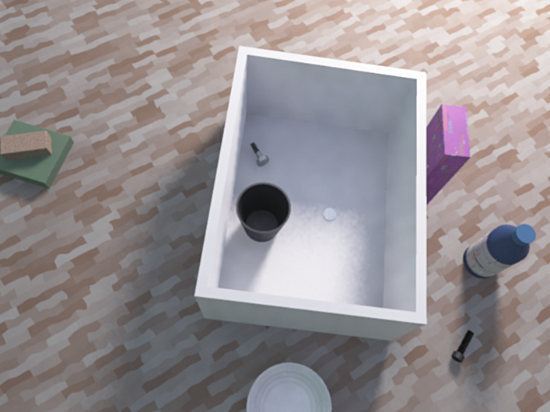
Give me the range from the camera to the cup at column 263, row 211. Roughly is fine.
approximately 84 cm
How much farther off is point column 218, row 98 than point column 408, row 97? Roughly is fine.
approximately 12 cm
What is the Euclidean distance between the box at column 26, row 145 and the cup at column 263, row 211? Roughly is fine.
approximately 41 cm
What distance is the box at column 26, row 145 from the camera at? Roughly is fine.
approximately 82 cm
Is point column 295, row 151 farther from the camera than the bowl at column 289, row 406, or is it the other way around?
point column 295, row 151
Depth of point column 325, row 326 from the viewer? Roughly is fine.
approximately 72 cm
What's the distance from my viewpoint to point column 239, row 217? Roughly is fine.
approximately 75 cm
